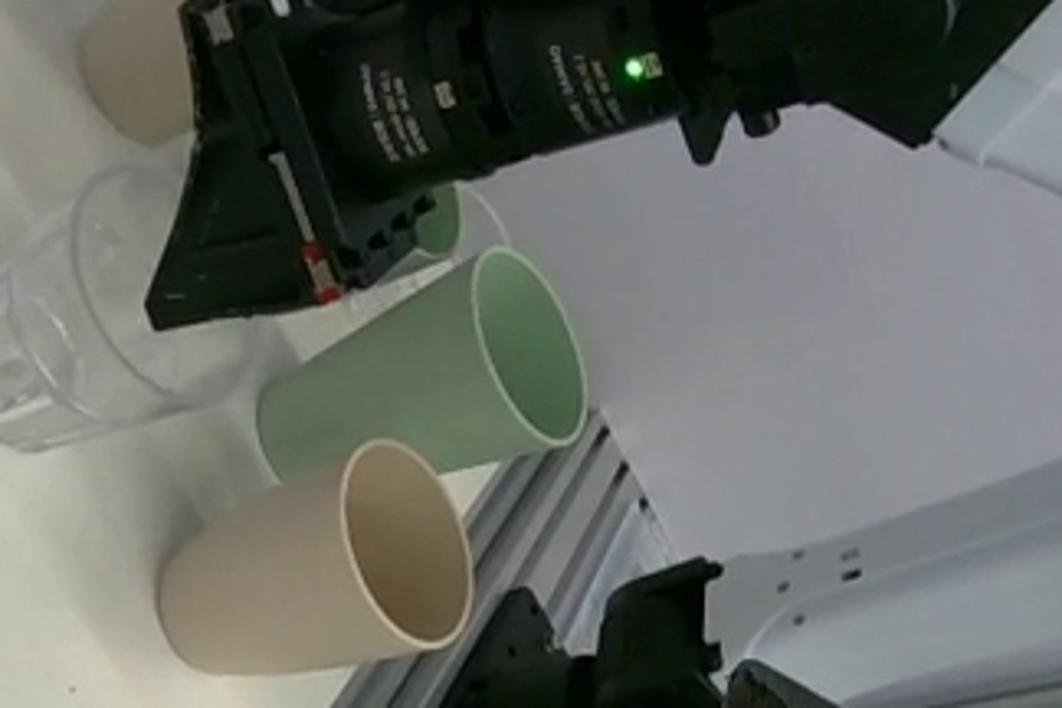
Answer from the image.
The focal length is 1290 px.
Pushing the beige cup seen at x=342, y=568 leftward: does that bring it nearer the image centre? No.
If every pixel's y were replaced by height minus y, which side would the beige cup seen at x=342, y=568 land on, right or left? Left.
